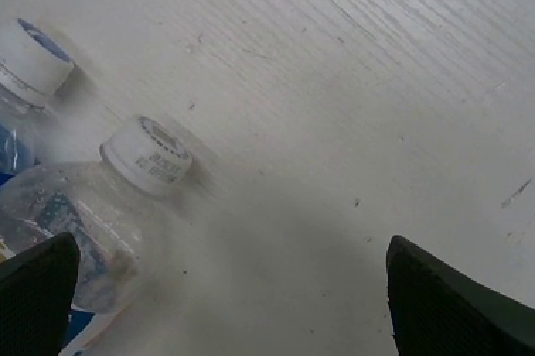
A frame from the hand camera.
estimated width of the cap seen at (147, 156) = 1.1 in
direct distance the cap seen at (147, 156)–the bottle seen at (104, 201) = 2.4 in
the cap seen at (147, 156)-the bottle seen at (104, 201) closer to camera = The cap
